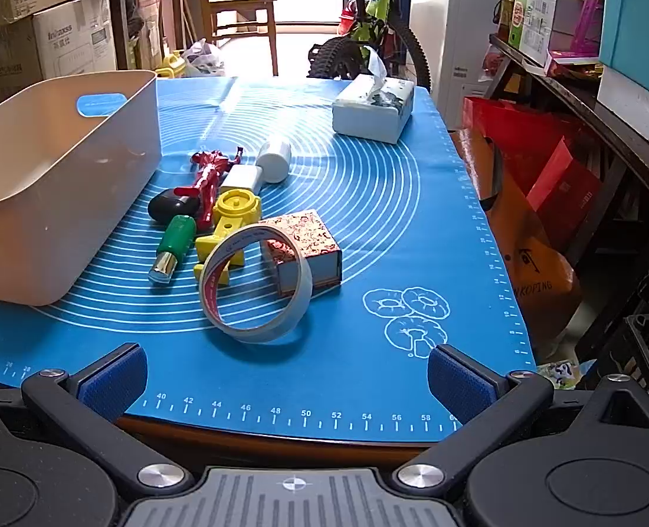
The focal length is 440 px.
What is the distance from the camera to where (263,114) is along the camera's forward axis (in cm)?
66.0

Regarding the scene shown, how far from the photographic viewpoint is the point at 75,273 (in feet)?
1.164

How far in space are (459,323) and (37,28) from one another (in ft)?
4.025

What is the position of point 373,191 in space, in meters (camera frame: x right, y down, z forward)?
(0.057, -0.082, 0.497)

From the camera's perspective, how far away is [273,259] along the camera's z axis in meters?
0.354

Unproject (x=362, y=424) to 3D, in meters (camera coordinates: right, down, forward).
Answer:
(0.026, 0.108, 0.282)

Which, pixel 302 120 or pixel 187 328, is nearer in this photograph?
pixel 187 328

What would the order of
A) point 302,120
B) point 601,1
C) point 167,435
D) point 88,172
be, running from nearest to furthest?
point 167,435, point 88,172, point 302,120, point 601,1

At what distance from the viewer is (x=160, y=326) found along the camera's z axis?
33.7 centimetres

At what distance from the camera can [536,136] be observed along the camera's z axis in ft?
3.666

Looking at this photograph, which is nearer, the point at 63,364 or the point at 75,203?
the point at 63,364

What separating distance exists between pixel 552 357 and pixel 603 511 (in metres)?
1.034

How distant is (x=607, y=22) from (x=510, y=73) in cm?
57.1

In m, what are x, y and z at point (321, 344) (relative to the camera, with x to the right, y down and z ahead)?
(-0.002, 0.062, 0.333)

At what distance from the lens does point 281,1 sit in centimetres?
300.5

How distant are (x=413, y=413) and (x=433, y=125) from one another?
1.612ft

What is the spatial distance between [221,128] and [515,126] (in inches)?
35.39

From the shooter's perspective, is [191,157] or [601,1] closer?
[191,157]

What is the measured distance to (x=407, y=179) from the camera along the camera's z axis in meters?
0.521

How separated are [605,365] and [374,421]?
1.842ft

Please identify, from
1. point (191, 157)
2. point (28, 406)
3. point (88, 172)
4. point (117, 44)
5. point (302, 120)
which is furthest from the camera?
point (117, 44)

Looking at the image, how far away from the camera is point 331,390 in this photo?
302 mm

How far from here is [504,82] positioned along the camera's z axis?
128.0 cm
